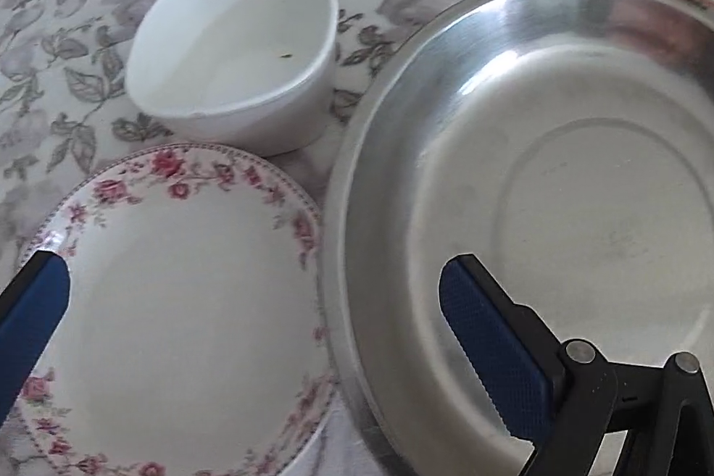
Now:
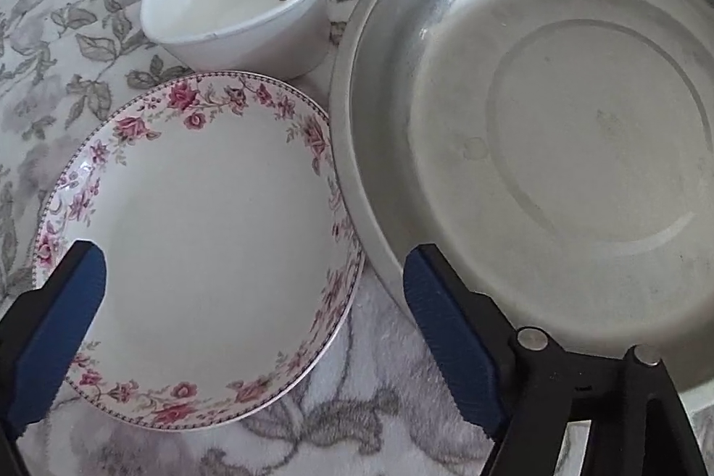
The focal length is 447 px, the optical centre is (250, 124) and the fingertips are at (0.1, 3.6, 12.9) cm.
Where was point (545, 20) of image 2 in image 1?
[567, 117]
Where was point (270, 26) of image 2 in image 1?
[265, 107]
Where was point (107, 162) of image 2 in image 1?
[86, 223]
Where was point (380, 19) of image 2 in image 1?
[393, 105]
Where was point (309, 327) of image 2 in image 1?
[281, 430]
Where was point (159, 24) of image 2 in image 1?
[143, 87]
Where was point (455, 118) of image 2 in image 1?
[458, 223]
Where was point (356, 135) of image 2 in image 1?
[349, 234]
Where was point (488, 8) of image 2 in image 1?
[509, 98]
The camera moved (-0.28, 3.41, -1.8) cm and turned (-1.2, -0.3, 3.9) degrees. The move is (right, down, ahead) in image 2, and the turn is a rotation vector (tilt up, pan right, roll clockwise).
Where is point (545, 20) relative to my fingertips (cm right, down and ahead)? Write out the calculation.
Match in image 1: (567, 117)
Lens distortion: too large to triangulate
Depth by eye ≈ 17.6 cm
Right of the camera ≈ 14.2 cm
Down from the camera ≈ -5.0 cm
From the fingertips = (right, down, depth) - fingertips = (14.2, -5.0, 17.6) - (0.1, 3.6, 12.9) = (14.1, -8.6, 4.7) cm
Would the fingertips close on that exact spot? no
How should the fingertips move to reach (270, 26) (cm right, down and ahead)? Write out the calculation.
Match in image 1: (265, 107)
Lens distortion: small
Corrected for the turn = (265, 107) rotated by (1.2, 0.3, -3.9) degrees = (266, 97)
Disparity in y = 97 - 26 = 71 px
Pixels from centre = 97 - 124 = -27 px
Depth = (focal length × move down - pixels from centre × move ahead) / disparity = (447 × 3.41 - (-27) × (-1.8)) / 71 = (1524.27 - 48.6) / 71 = 1475.67 / 71 = 20.8 cm
Right of the camera = (x - centre x) × depth / focal length = (270 - 250) × 20.8 / 447 = 0.9 cm
Down from the camera = (y - centre y) × depth / focal length = (26 - 124) × 20.8 / 447 = -4.6 cm
From the fingertips = (right, down, depth) - fingertips = (0.9, -4.6, 20.8) - (0.1, 3.6, 12.9) = (0.8, -8.2, 7.9) cm
Would the fingertips close on that exact spot? no
